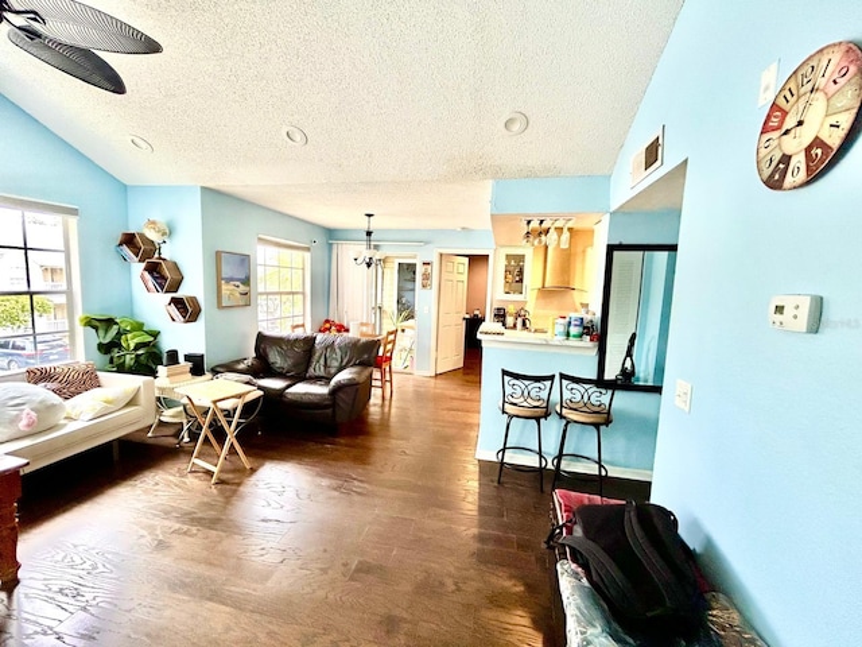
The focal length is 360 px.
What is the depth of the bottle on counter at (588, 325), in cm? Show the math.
Edge pixels: (590, 309), (589, 341)
True span ~ 27.1 cm
Span in pixels = sqrt((590 - 589)**2 + (341 - 309)**2) = 32 px
Distance = focal length * true span / span in pixels = 360 * 27.1 / 32 = 304.9 cm
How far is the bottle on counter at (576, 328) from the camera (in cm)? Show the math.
Edge pixels: (576, 314), (575, 339)
True span ~ 21.1 cm
Span in pixels = sqrt((576 - 575)**2 + (339 - 314)**2) = 25 px
Distance = focal length * true span / span in pixels = 360 * 21.1 / 25 = 303.8 cm
